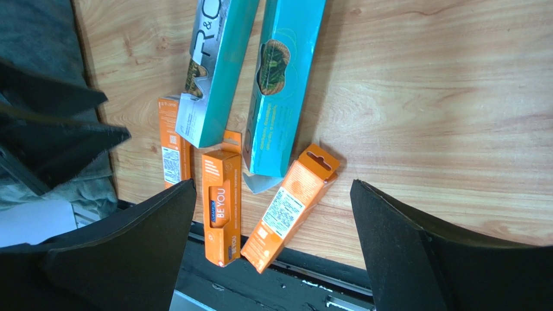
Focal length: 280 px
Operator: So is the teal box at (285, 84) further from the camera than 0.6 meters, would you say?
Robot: nope
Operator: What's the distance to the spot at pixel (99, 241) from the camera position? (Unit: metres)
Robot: 0.074 meters
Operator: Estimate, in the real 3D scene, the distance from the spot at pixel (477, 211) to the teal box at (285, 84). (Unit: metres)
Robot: 0.196 meters
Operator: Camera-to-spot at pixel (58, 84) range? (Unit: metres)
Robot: 0.286 meters
